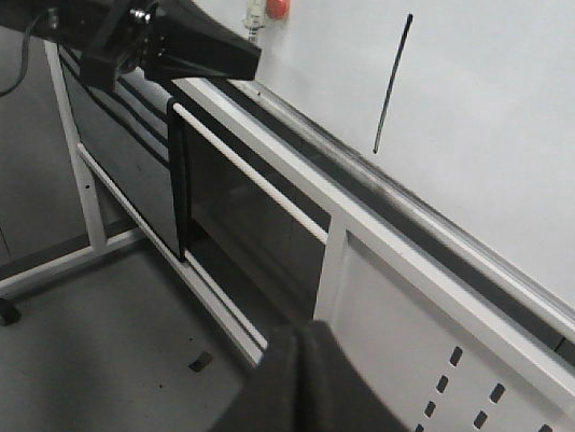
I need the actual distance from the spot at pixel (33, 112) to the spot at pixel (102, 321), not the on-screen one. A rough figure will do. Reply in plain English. The spot at pixel (33, 112) and the spot at pixel (102, 321) are 0.5m apart.
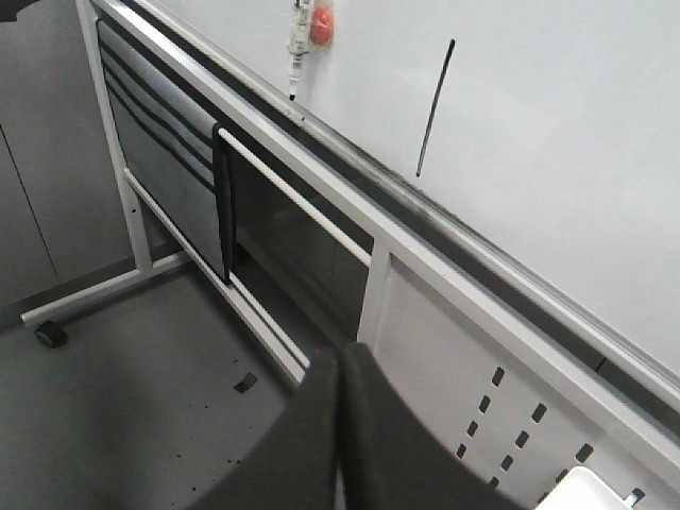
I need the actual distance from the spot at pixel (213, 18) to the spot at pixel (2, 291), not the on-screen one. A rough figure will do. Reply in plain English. The spot at pixel (213, 18) and the spot at pixel (2, 291) are 0.9m apart.
